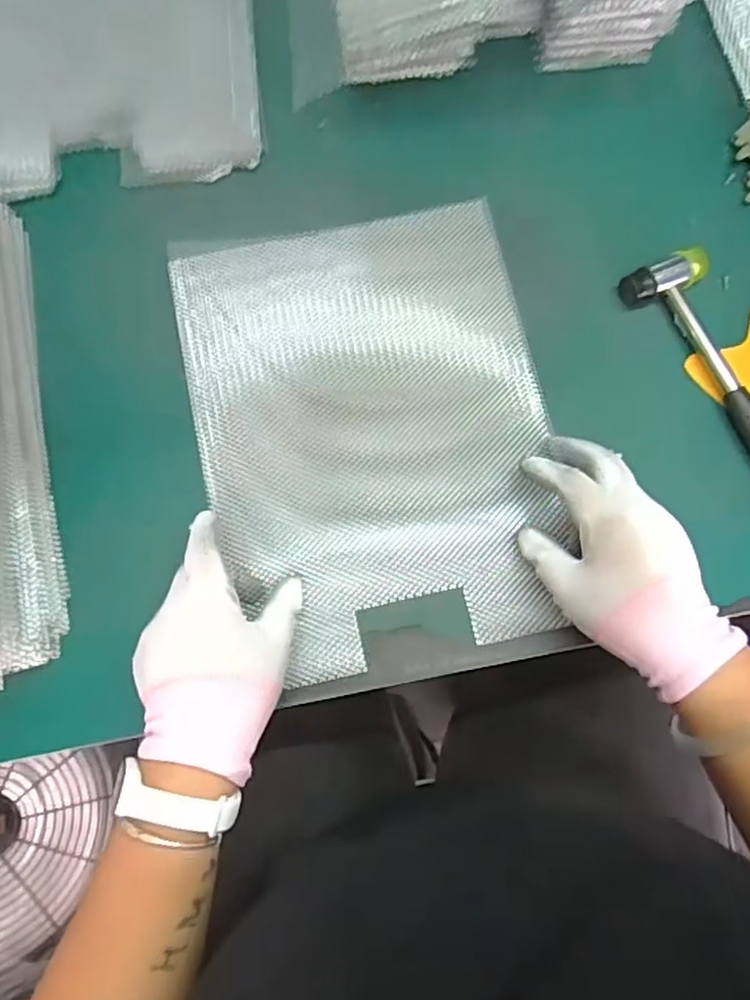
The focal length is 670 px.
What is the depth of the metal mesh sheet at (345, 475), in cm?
47.8
